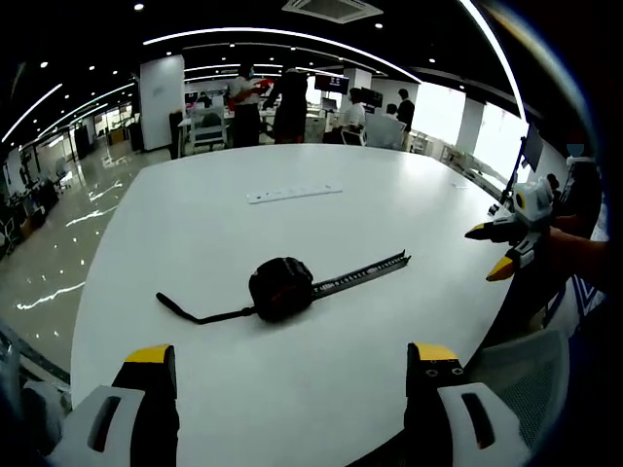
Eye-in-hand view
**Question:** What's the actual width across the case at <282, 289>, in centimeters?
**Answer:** 9cm

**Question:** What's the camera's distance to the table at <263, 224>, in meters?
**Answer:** 0.45m

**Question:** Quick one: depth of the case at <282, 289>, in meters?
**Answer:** 0.26m

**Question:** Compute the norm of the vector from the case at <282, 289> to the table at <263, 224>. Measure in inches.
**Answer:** 9in

